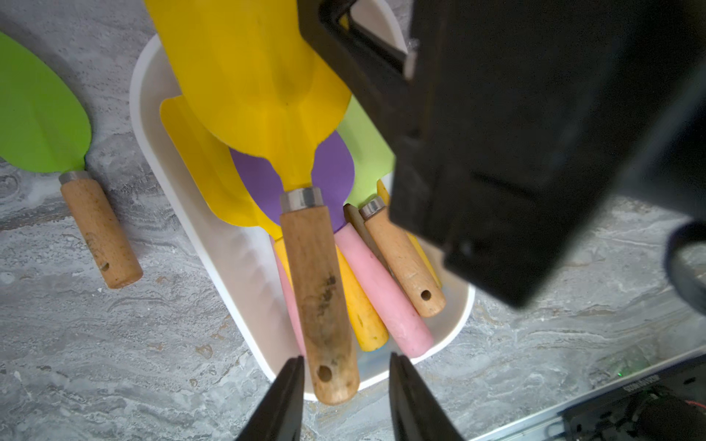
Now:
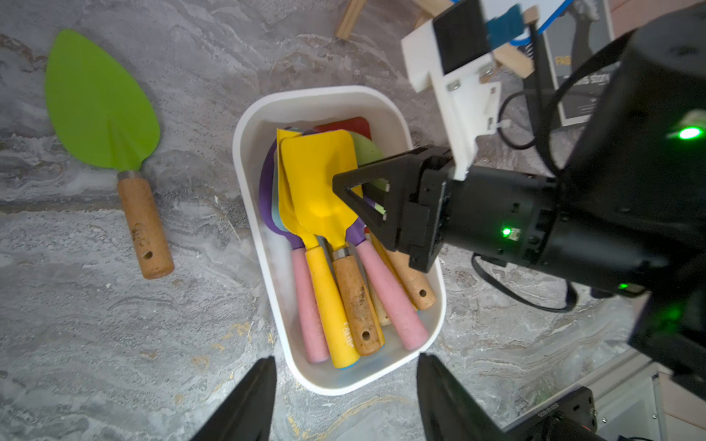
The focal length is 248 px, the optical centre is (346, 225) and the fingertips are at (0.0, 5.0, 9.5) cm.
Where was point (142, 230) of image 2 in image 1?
[93, 240]
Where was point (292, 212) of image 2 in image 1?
[231, 201]
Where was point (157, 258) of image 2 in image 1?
[114, 268]
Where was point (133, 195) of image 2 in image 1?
[76, 201]
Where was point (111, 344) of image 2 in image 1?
[121, 340]
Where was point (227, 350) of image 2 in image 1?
[227, 339]
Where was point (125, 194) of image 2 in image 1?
[69, 202]
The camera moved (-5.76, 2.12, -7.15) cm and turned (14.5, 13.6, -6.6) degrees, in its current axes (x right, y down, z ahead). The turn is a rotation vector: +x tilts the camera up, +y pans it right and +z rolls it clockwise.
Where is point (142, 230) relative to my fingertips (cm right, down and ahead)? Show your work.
Match in image 1: (93, 240)
Lens distortion: small
Without the rotation = (93, 240) rotated by (-14.5, -13.6, 6.6) degrees = (-90, 277)
Shift in x = -90 - 142 = -232 px
Pixels from centre = -90 - 346 = -436 px
Depth = (focal length × move right - pixels from centre × move ahead) / shift = (248 × (-5.76) - (-436) × (-7.15)) / (-232) = (-1428.48 - 3117.4) / (-232) = -4545.88 / (-232) = 19.6 cm
Right of the camera = (x - centre x) × depth / focal length = (142 - 346) × 19.6 / 248 = -16.1 cm
Down from the camera = (y - centre y) × depth / focal length = (230 - 225) × 19.6 / 248 = 0.4 cm
Offset = (right, down, depth) - fingertips = (-16.1, 0.4, 19.6) - (0.0, 5.0, 9.5) = (-16.1, -4.6, 10.1) cm
If I closed now, would that point be between the fingertips? no
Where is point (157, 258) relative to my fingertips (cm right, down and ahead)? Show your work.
Match in image 1: (114, 268)
Lens distortion: small
Without the rotation = (114, 268) rotated by (-14.5, -13.6, 6.6) degrees = (-71, 321)
Shift in x = -71 - 157 = -228 px
Pixels from centre = -71 - 346 = -417 px
Depth = (focal length × move right - pixels from centre × move ahead) / shift = (248 × (-5.76) - (-417) × (-7.15)) / (-228) = (-1428.48 - 2981.55) / (-228) = -4410.03 / (-228) = 19.3 cm
Right of the camera ≈ -14.8 cm
Down from the camera ≈ 2.4 cm
Offset = (right, down, depth) - fingertips = (-14.8, 2.4, 19.3) - (0.0, 5.0, 9.5) = (-14.8, -2.6, 9.8) cm
If I closed now, would that point be between the fingertips? no
